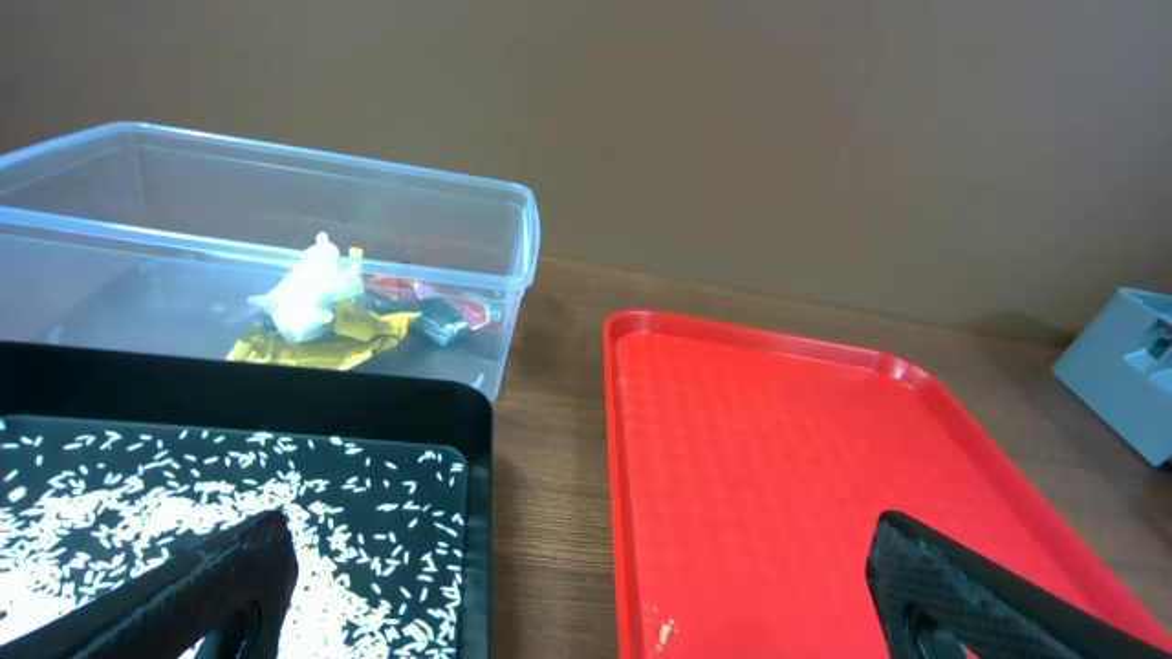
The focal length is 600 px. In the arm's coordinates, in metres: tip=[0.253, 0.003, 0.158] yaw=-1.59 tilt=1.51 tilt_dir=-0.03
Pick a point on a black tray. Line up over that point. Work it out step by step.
Black tray: at (66, 383)
Where the gripper would land: below the image
Offset right in the image ≈ -0.241 m
Offset up in the image ≈ 0.181 m
Image right, in the arm's axes = (cos(yaw), sin(yaw)) = (cos(-1.59), sin(-1.59)) = (-0.019, -1.000)
Image up, in the arm's axes = (-sin(yaw), cos(yaw)) = (1.000, -0.019)
Move = offset right * image right + offset up * image up = -0.241 * (-0.019, -1.000) + 0.181 * (1.000, -0.019) = (0.186, 0.238) m
Goal = tip + move = (0.253, 0.003) + (0.186, 0.238) = (0.439, 0.241) m
Length of the move = sqrt(0.186^2 + 0.238^2) = 0.302 m
Lined up already (within 0.02 m)? 0.302 >= 0.02, so no
